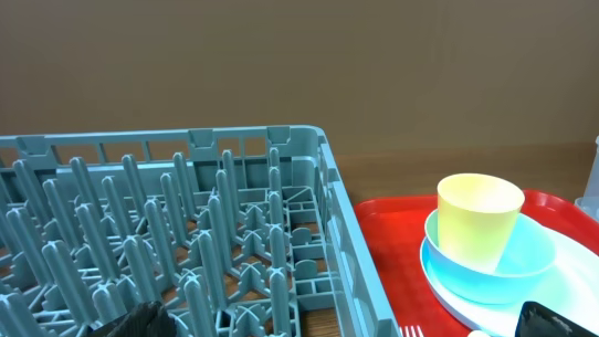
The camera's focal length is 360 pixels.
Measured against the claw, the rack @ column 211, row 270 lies left.
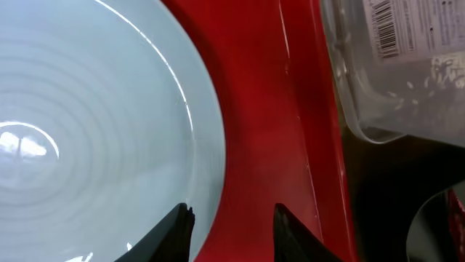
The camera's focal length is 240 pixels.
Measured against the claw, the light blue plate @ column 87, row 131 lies left.
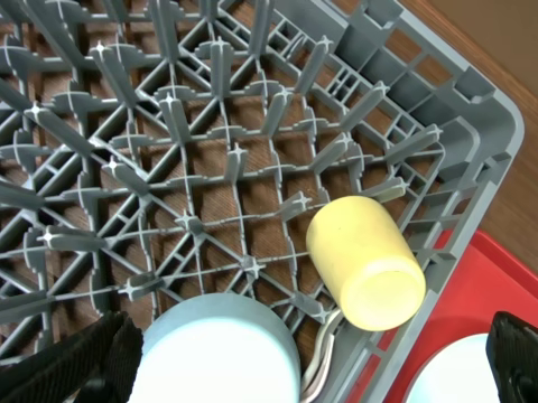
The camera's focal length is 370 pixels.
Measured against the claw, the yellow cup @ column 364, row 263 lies right.
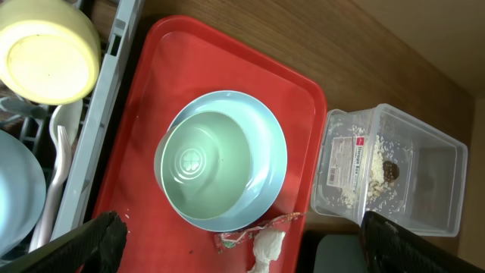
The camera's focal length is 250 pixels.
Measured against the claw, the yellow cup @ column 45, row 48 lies left.
